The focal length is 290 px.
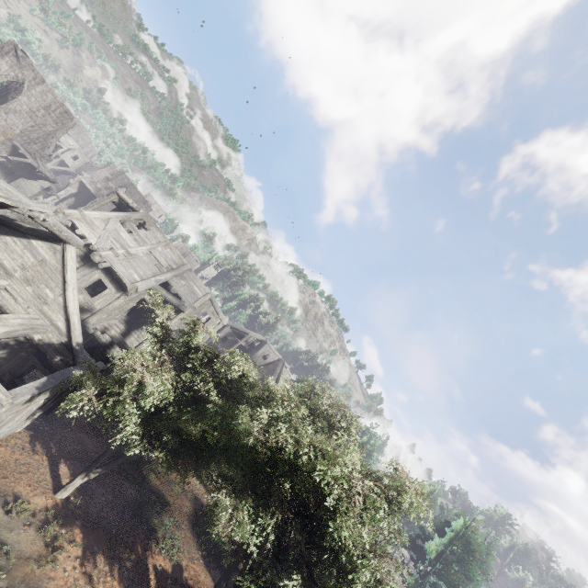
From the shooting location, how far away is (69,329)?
11555 mm

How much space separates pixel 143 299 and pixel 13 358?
848 cm

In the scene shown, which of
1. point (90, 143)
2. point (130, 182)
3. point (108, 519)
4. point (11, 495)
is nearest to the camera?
point (11, 495)

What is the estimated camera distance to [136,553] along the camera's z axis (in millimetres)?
10195

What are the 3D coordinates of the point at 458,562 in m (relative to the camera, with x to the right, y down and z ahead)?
(12.36, 20.14, 22.03)

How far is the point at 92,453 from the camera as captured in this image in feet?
44.2

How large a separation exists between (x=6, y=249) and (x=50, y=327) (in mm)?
3410

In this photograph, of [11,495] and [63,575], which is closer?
[63,575]

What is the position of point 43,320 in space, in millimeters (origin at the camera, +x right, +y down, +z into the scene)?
(-9693, 1014, 11383)

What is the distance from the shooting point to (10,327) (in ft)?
30.9

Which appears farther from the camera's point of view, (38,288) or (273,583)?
(38,288)

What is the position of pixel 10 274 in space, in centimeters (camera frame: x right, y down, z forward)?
(-1088, -76, 1129)

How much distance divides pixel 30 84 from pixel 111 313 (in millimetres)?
22575

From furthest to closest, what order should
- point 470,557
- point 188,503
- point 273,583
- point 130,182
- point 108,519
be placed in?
point 130,182
point 470,557
point 188,503
point 108,519
point 273,583

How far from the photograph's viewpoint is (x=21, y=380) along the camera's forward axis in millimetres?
11547

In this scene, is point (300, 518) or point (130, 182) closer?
point (300, 518)

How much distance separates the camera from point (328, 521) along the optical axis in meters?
7.33

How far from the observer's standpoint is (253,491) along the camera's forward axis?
8.20 metres

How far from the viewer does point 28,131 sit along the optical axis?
2438 cm

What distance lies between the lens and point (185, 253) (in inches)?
1977

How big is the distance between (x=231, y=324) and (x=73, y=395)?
1370 inches

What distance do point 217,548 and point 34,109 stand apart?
34011 millimetres

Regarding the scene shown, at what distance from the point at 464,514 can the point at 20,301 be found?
33000 mm
